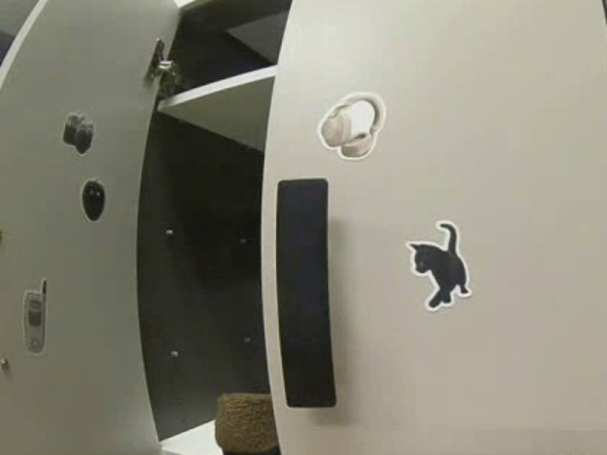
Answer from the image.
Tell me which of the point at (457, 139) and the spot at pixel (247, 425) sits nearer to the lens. point at (457, 139)
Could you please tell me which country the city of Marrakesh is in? Morocco
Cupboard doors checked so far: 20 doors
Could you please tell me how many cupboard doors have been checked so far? So far, 20 doors have been checked.
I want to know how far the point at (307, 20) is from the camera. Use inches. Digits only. 15.9
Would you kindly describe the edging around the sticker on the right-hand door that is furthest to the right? A white outline
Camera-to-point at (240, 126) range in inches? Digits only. 25.9
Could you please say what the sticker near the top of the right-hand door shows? It shows a pair of headphones.
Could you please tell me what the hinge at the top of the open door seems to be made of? It seems to be made of metal.
